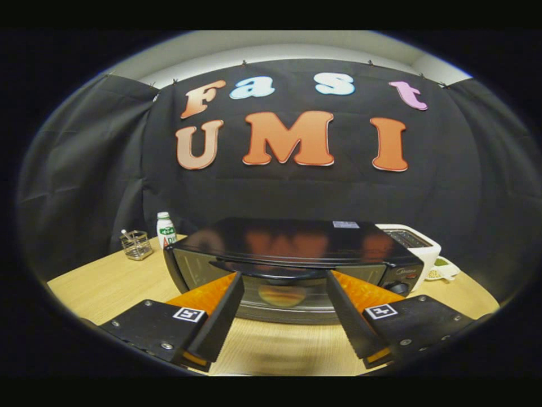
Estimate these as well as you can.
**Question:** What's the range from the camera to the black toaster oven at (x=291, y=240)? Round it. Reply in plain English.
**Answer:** The camera is 29 cm from the black toaster oven at (x=291, y=240).

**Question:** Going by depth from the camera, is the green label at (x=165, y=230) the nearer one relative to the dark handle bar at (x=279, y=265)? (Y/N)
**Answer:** N

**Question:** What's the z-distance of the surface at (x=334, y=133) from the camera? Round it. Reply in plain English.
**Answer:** Roughly 67 cm.

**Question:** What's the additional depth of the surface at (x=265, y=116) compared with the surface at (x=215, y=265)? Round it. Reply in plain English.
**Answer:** About 52 cm further away.

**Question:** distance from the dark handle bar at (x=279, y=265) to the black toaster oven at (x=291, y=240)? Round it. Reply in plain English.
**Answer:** Roughly 8 cm in a straight line.

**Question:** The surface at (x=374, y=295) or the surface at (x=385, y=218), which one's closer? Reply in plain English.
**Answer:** The surface at (x=374, y=295) is nearer the lens.

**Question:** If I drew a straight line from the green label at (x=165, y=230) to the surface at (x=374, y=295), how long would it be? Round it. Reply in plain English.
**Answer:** About 60 cm, straight-line.

